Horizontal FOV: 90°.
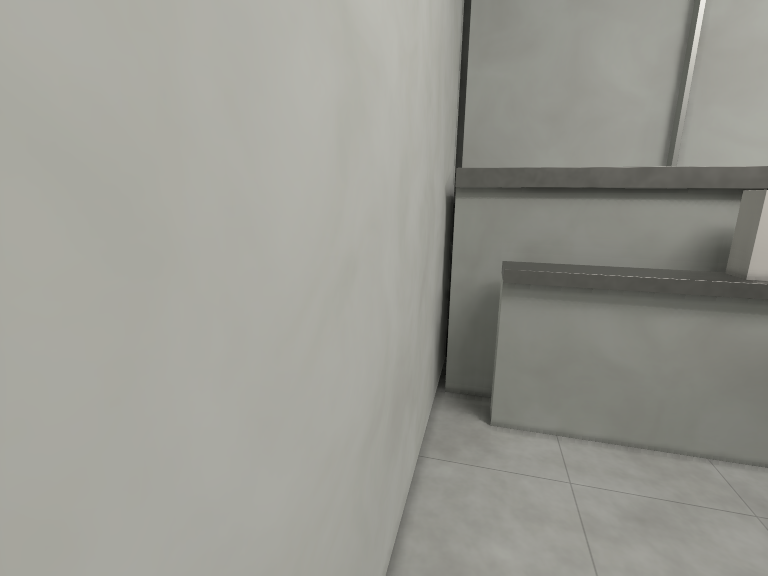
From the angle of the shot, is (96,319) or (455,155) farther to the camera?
(455,155)

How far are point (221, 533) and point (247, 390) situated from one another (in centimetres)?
12.7

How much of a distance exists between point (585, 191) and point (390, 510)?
62.44 inches

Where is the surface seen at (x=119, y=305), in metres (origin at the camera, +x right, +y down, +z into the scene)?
(-0.161, 0.011, 0.235)

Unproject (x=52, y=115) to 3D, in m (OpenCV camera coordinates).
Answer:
(-0.165, -0.086, 0.192)

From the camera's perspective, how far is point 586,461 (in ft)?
5.339

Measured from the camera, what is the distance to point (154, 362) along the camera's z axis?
26.4 cm

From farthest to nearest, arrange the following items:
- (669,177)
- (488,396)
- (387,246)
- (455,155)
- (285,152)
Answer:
(455,155)
(488,396)
(669,177)
(387,246)
(285,152)

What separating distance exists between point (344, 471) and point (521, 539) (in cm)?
90.9

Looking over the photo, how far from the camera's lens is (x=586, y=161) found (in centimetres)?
207.7

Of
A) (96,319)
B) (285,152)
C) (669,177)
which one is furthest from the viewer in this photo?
(669,177)

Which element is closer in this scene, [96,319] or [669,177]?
[96,319]

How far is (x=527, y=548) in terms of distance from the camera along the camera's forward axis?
1218 millimetres

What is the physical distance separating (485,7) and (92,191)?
2425 mm

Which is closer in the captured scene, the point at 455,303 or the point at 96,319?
the point at 96,319

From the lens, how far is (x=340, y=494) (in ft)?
2.203

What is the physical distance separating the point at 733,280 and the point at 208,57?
1.907 m

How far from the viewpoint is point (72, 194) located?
204mm

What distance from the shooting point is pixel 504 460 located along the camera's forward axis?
5.337ft

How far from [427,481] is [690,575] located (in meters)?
0.825

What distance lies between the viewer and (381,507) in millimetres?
1005

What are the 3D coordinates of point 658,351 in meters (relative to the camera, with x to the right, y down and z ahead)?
(1.148, 0.266, 1.611)

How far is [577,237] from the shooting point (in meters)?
1.851
